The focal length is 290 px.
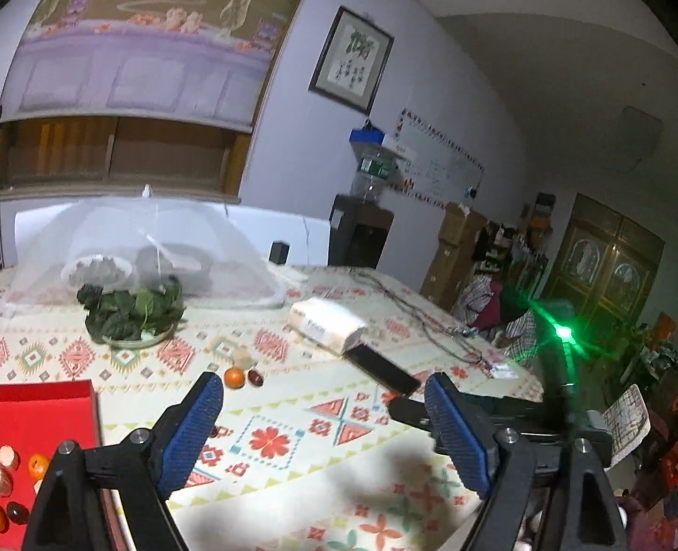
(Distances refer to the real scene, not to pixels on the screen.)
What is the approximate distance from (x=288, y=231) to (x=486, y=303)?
0.966m

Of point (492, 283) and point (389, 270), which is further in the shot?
point (389, 270)

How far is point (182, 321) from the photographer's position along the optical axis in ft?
1.664

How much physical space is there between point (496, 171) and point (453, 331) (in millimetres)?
3272

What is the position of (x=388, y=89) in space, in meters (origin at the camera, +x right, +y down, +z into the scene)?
(0.372, -1.369, 1.779)

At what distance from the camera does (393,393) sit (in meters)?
0.500

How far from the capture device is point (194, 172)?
1425mm

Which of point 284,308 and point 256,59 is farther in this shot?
point 256,59

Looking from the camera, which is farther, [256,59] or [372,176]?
[372,176]

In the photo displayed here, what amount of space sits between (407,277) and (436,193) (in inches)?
35.51

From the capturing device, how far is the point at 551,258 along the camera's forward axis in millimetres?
4398

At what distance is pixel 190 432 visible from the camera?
77 mm

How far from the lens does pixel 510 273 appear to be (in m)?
3.790

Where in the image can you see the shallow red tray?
(26, 410)

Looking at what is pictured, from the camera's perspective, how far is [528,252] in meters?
3.779

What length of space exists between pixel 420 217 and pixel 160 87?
232.6 centimetres

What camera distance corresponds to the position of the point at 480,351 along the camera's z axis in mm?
787

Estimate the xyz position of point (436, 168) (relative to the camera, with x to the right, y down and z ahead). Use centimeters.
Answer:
(91.0, -100.0, 244.9)
